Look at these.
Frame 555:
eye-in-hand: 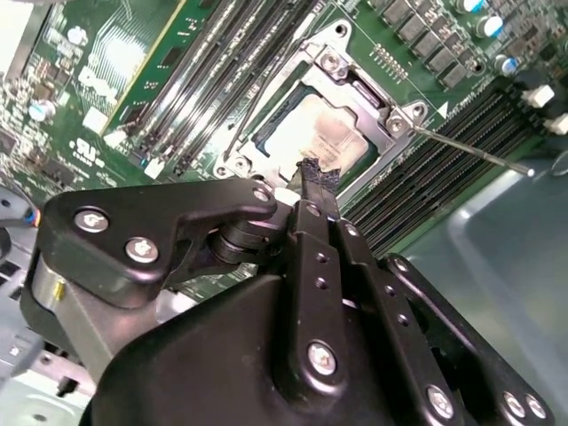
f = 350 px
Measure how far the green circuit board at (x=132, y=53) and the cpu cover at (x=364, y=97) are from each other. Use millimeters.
114

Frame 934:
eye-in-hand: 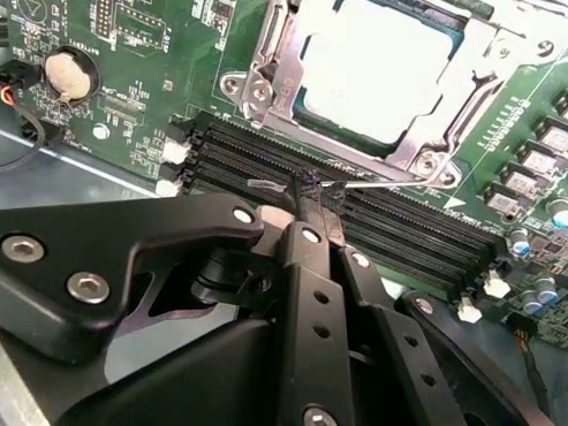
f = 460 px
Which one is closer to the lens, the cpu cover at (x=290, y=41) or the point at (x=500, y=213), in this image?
cpu cover at (x=290, y=41)

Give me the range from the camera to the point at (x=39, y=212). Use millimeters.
79

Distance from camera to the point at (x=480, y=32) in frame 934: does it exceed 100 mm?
yes

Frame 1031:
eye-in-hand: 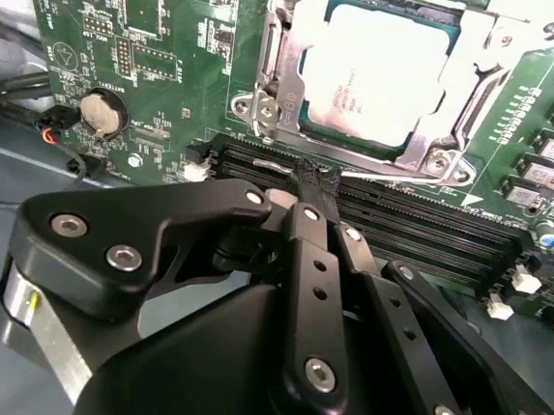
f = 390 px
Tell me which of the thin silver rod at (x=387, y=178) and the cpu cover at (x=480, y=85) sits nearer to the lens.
cpu cover

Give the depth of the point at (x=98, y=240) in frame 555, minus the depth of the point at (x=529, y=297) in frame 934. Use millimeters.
-140

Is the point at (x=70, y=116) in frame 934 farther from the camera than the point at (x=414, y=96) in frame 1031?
yes

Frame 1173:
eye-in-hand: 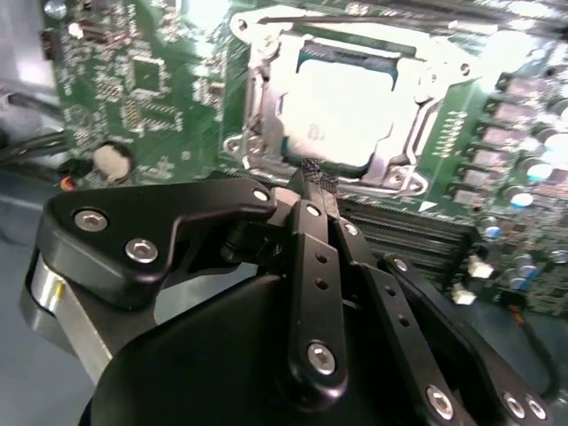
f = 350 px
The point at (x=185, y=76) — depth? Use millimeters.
165

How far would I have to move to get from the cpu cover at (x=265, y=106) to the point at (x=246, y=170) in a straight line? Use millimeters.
37

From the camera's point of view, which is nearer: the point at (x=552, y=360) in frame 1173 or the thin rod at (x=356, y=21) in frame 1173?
thin rod at (x=356, y=21) in frame 1173

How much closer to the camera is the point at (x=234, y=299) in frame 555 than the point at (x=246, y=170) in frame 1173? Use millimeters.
108

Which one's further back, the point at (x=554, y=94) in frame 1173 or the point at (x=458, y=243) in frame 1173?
point at (x=458, y=243) in frame 1173

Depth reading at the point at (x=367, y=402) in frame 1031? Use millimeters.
70

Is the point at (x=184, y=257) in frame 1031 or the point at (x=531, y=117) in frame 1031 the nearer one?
point at (x=184, y=257) in frame 1031

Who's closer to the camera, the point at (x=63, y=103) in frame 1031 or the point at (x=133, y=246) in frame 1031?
point at (x=133, y=246) in frame 1031

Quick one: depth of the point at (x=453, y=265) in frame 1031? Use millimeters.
178

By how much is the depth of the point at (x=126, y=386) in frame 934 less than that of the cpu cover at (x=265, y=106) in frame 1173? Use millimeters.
97

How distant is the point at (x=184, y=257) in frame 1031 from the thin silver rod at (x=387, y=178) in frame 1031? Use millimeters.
97

